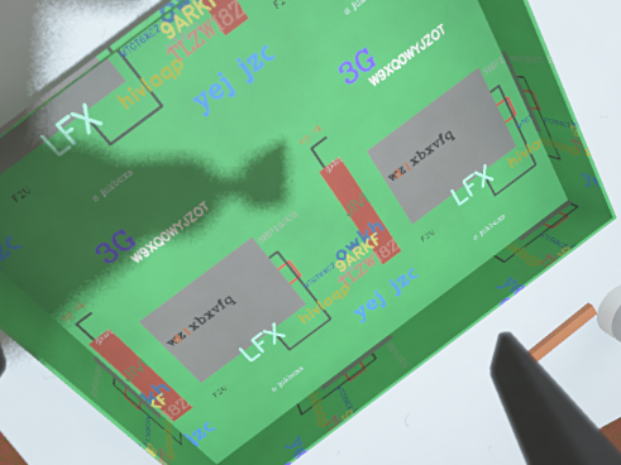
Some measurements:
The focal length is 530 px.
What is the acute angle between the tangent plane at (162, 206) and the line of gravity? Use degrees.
90
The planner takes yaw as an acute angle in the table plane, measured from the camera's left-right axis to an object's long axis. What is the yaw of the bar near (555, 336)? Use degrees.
36
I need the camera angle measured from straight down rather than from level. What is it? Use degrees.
25
